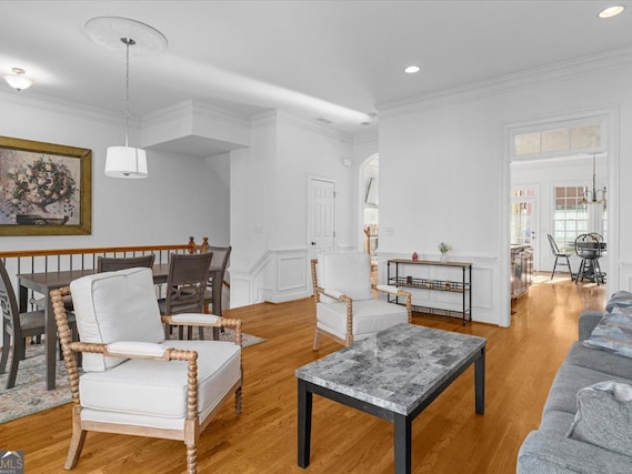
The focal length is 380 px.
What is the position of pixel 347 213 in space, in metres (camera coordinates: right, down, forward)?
(0.60, -0.45, 7.47)

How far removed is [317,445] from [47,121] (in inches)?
224

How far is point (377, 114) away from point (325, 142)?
116cm

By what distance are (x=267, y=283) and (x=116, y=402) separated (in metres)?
4.32

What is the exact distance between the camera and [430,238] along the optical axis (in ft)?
17.2

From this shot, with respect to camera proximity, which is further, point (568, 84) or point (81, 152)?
point (81, 152)

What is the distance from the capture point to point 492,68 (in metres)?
4.35

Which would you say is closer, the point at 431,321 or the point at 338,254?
the point at 338,254

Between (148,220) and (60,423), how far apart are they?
460 centimetres

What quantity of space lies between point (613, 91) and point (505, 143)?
3.54ft

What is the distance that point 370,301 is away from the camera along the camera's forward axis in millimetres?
3675

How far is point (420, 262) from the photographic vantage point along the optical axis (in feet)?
16.6

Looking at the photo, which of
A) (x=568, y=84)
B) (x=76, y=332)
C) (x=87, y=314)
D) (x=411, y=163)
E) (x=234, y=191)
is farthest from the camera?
(x=234, y=191)

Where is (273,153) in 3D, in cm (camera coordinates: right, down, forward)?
(-66, -130, 598)

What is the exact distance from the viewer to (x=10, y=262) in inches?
198

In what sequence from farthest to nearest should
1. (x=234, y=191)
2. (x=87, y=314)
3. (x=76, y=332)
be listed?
1. (x=234, y=191)
2. (x=76, y=332)
3. (x=87, y=314)

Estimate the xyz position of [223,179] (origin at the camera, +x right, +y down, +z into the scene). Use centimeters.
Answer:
(-186, -116, 769)

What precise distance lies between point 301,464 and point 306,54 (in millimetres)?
3688

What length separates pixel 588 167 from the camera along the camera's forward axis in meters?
9.39

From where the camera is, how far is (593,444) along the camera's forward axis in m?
1.01

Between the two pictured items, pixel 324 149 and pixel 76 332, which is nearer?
pixel 76 332

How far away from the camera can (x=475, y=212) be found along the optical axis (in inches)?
191

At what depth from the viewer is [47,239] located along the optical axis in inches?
211
